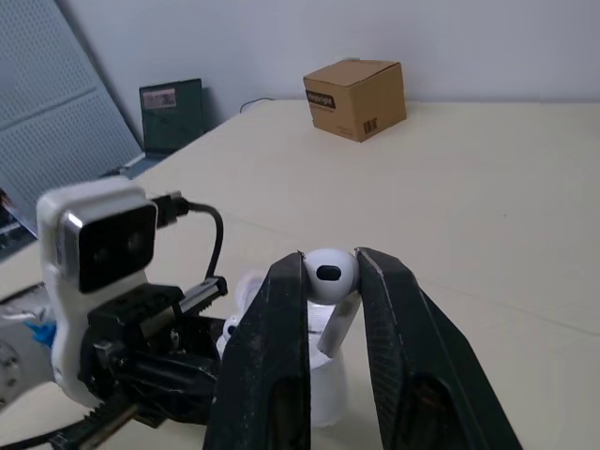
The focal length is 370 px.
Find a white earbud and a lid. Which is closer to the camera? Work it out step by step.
White earbud: at (332, 267), depth ≈ 9.4 cm
Lid: at (347, 72), depth ≈ 58.9 cm
Depths: 9.4 < 58.9
Closer: white earbud
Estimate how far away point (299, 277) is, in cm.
8.0
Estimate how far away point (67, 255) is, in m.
0.158
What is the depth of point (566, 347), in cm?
25.4
